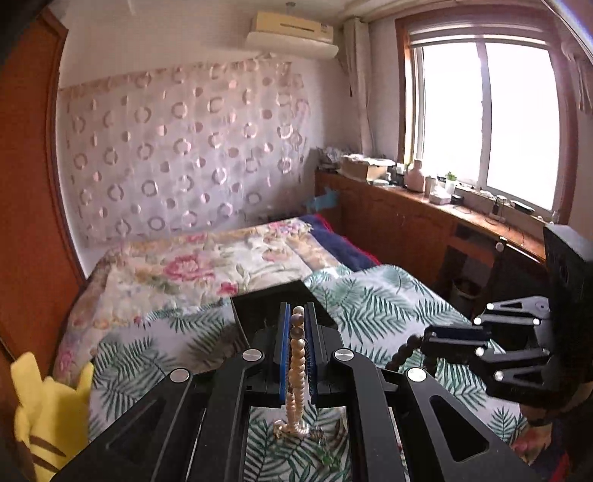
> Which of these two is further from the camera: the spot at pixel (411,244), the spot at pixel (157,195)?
It's the spot at pixel (157,195).
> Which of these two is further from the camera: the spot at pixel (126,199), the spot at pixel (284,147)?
It's the spot at pixel (284,147).
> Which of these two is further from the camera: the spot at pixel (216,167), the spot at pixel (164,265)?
It's the spot at pixel (216,167).
